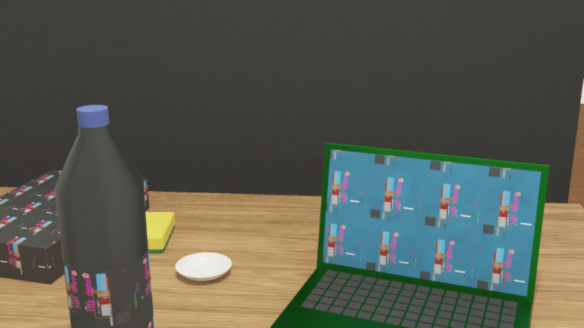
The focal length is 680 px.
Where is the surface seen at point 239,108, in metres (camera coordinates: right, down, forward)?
(-0.106, -0.113, 1.385)

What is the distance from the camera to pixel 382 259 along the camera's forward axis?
96.7 cm

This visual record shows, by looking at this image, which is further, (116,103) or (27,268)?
(116,103)

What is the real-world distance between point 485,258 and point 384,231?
14.0 cm

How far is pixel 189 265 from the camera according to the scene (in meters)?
1.02

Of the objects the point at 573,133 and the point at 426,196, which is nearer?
the point at 426,196

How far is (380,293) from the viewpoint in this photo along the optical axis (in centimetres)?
92.7

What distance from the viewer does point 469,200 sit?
91.5cm

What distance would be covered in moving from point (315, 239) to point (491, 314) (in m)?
0.34

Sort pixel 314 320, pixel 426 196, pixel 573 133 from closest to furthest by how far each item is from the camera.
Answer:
1. pixel 314 320
2. pixel 426 196
3. pixel 573 133

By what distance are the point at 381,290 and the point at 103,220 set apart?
1.384ft

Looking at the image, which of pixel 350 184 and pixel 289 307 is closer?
pixel 289 307

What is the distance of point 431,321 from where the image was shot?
85.7 centimetres

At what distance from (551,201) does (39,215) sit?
972mm

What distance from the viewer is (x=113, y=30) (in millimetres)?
1360

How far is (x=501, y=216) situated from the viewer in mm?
902

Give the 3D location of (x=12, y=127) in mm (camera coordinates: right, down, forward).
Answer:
(-591, -78, 1445)

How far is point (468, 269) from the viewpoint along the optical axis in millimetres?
925

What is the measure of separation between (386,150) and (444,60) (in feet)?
1.45

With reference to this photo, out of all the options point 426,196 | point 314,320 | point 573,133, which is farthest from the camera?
point 573,133

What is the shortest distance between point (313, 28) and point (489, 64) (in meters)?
0.35

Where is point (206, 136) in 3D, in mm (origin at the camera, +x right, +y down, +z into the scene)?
(-177, -56, 1411)

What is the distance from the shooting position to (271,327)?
849 millimetres
